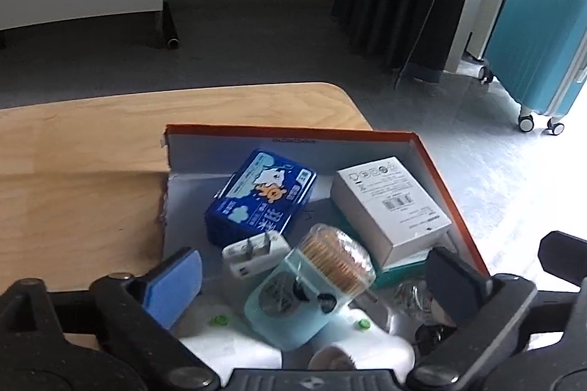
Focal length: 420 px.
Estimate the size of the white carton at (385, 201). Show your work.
Physical span: about 8.0 cm
Edges: (359, 165), (421, 252)
Span in pixels = sqrt((421 - 359)^2 + (252 - 165)^2) = 107 px
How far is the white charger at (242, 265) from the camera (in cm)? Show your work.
Physical span: about 5.0 cm
Edges: (222, 290), (273, 230)
Span in pixels = sqrt((273 - 222)^2 + (290 - 230)^2) = 79 px
Depth = focal length * physical span / span in pixels = 420 * 5.0 / 79 = 26.6 cm
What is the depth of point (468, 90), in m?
1.430
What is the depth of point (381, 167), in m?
0.315
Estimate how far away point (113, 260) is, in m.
0.276
